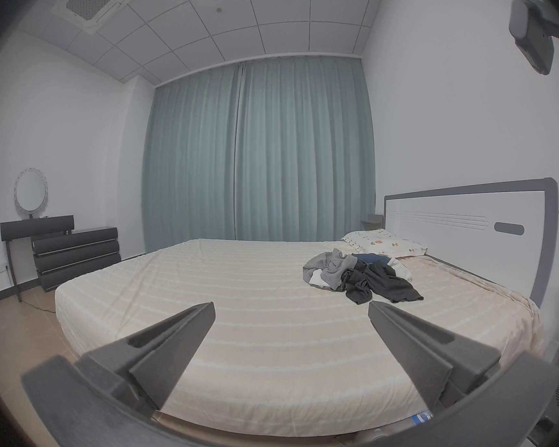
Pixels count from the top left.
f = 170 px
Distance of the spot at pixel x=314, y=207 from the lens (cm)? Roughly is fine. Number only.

191

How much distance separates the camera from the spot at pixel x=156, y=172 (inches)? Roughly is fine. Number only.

84

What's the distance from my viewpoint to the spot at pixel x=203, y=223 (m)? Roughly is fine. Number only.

2.11

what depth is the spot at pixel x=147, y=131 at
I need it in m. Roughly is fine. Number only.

2.12

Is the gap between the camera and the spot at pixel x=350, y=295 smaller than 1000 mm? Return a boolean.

True

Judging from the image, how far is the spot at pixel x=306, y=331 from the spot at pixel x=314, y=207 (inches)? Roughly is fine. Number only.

63

